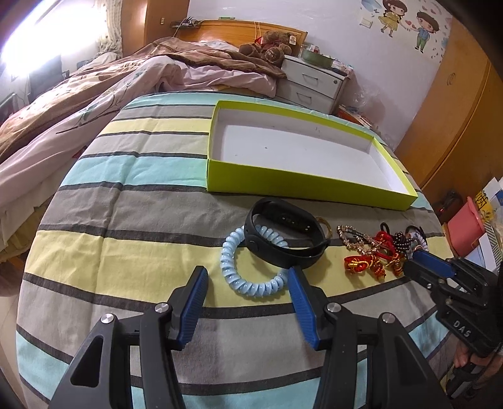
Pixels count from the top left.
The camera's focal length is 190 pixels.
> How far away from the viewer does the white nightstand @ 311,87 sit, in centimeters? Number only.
94
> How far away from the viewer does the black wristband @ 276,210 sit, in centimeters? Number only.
15
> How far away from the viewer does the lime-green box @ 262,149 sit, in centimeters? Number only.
22
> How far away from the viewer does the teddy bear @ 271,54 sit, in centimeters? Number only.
86
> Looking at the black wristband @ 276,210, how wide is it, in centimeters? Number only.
6
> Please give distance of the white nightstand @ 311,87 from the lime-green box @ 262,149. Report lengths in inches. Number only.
43
